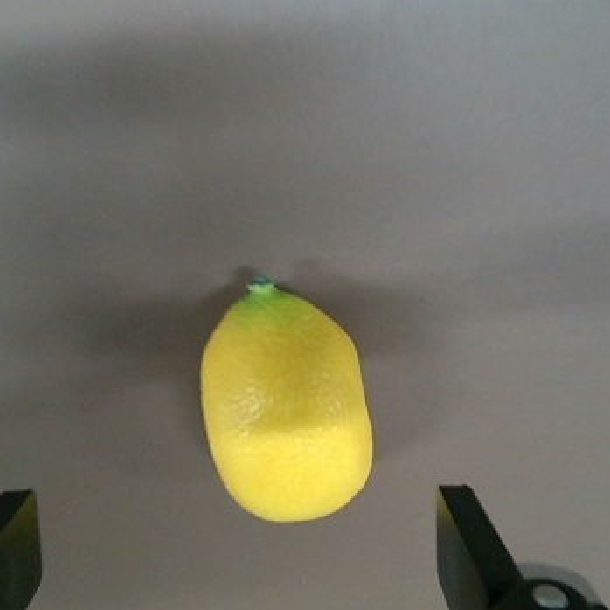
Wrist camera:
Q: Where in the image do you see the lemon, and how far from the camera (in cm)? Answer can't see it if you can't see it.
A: (284, 404), 21.5 cm
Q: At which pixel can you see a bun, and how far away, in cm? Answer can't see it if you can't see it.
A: can't see it
